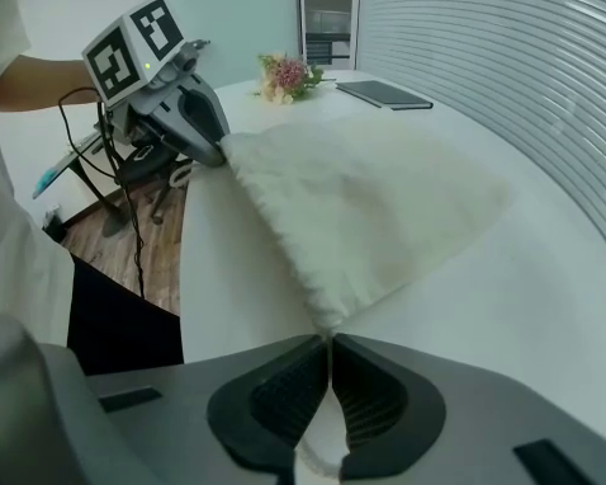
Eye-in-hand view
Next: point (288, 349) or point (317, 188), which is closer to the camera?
point (288, 349)
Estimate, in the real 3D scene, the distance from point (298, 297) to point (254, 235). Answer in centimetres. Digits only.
6.9
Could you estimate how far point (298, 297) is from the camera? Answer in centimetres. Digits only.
13.0
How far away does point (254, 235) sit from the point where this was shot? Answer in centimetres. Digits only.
16.6
